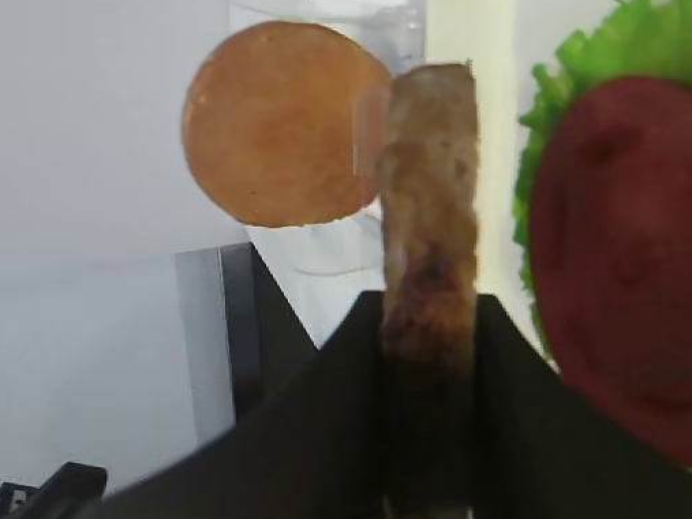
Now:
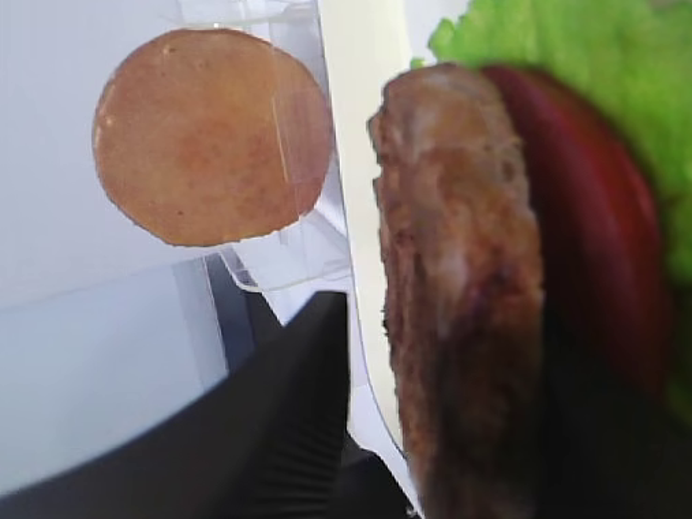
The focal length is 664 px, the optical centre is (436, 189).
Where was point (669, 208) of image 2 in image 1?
out of view
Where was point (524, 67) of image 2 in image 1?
[662, 78]
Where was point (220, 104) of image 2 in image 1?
[304, 94]
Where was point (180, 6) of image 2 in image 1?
[229, 3]
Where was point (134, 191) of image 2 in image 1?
[215, 167]
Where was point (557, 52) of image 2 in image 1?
out of view
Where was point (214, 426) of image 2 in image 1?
on the gripper
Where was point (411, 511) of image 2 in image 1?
hidden
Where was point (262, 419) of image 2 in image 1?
on the gripper
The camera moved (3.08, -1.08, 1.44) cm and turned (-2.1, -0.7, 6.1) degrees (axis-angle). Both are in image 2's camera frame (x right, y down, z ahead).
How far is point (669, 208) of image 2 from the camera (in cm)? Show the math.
Match in image 1: out of view, so can't triangulate
Depth by eye ≈ 9.9 cm
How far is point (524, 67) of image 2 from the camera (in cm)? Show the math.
Match in image 1: (662, 78)
Lens distortion: small
Corrected for the turn = (662, 78) rotated by (2.1, 0.7, -6.1) degrees = (658, 28)
Parallax in x = 658 − 524 = 134 px
Pixels from centre = 658 − 436 = 222 px
Depth = (focal length × move right − pixels from centre × move ahead) ÷ parallax = (664 × 3.08 − 222 × 1.44) ÷ 134 = (2045.12 − 319.68) ÷ 134 = 1725.44 ÷ 134 = 12.9 cm
